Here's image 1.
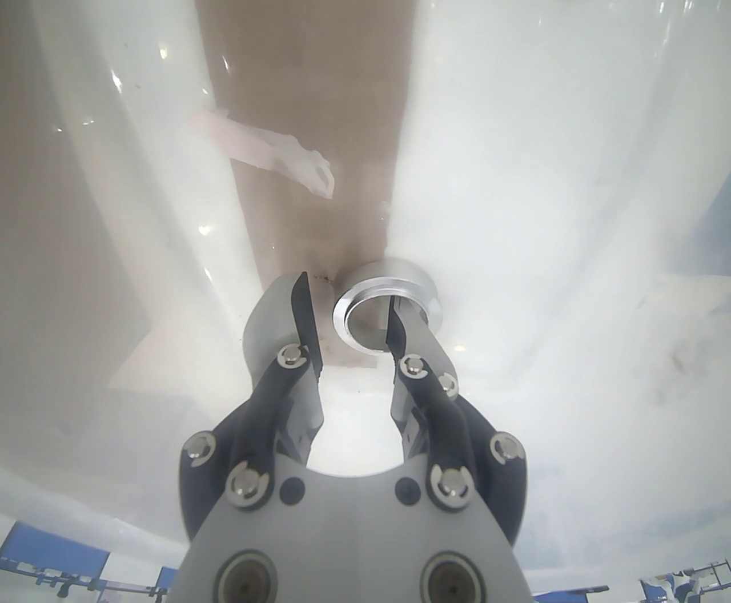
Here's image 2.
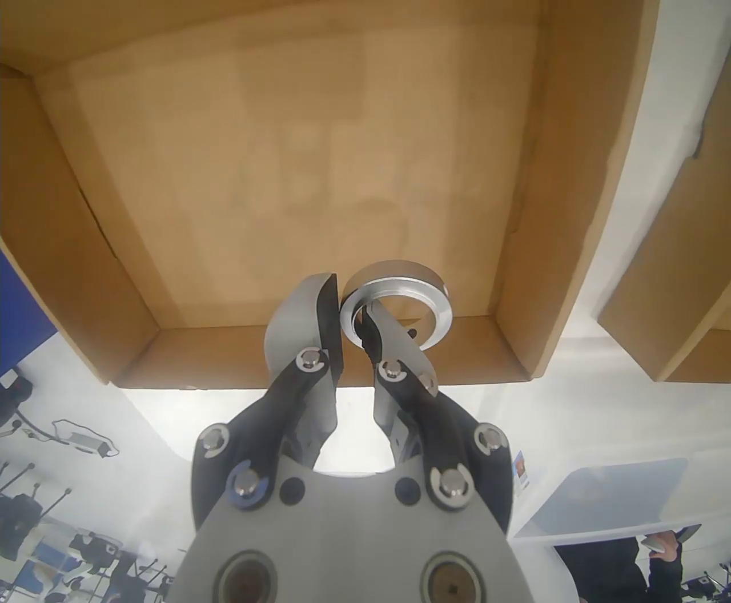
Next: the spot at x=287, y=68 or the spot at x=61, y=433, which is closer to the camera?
The spot at x=287, y=68.
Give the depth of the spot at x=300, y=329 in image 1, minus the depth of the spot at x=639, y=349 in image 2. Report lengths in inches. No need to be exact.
-3 inches.
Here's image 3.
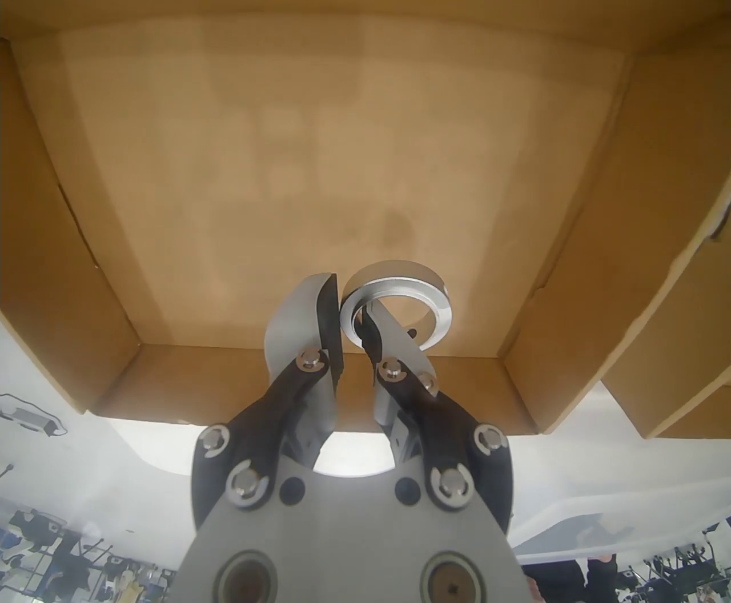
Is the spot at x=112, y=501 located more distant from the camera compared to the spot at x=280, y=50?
Yes.
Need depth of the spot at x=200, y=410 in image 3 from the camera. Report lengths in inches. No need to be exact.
7 inches.
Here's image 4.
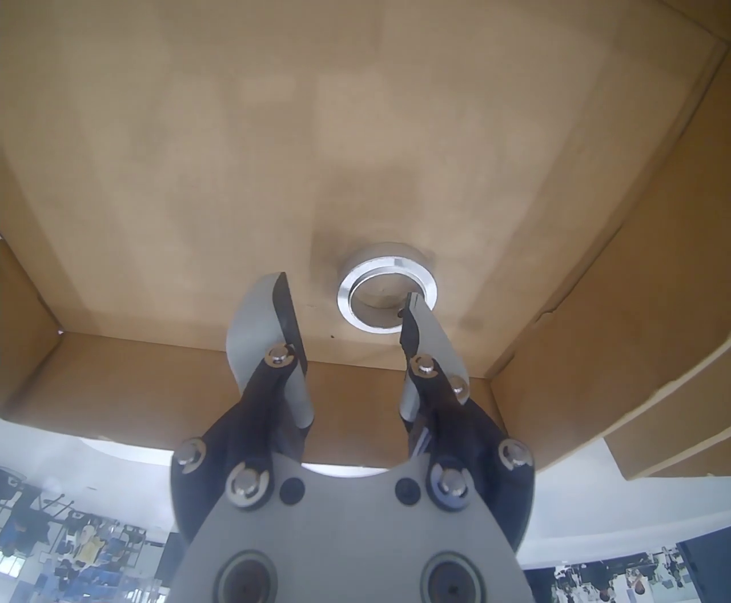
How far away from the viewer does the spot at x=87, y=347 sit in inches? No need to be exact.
7 inches.
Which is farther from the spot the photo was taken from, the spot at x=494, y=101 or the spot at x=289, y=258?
The spot at x=289, y=258.
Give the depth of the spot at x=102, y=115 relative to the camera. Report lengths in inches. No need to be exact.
4 inches.
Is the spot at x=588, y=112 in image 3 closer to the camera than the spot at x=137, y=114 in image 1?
No.
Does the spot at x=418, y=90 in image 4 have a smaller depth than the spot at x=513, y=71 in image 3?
Yes.
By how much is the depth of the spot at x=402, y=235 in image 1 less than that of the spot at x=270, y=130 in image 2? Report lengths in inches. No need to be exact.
2 inches.
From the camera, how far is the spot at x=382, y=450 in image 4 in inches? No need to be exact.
6 inches.
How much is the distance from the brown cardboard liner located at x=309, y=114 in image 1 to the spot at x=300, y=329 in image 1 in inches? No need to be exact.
3 inches.
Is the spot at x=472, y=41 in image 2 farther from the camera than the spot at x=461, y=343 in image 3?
No.
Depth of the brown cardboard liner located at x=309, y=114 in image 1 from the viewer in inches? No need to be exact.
3 inches.
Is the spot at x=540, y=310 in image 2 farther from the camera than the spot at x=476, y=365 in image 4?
No.
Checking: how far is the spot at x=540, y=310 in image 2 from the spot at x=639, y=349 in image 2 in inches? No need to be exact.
4 inches.
